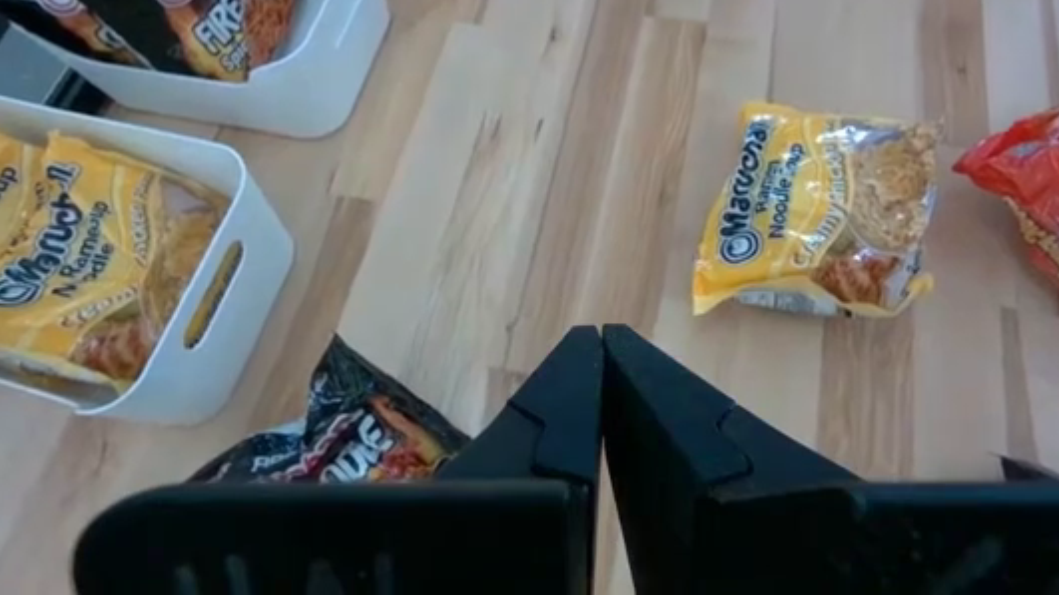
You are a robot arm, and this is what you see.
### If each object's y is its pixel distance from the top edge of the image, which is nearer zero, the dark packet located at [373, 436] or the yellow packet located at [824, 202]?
the yellow packet

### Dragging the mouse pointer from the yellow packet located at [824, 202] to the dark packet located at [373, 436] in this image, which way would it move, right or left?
left

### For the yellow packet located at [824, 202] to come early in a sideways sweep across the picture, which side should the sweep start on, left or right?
right

